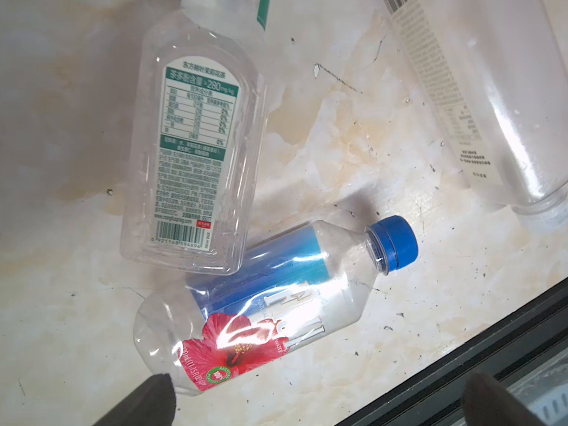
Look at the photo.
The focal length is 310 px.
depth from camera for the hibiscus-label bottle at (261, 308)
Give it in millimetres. 165
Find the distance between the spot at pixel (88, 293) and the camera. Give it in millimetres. 208
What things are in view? Three clear plastic bottles, a marbled surface, a dark rail, gripper fingertips
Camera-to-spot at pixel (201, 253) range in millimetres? 151
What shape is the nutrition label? It is a tall panel with a rounded top.
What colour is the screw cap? Bright blue
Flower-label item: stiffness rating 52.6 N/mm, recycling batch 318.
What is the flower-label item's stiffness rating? Its stiffness rating is 52.6 N/mm.
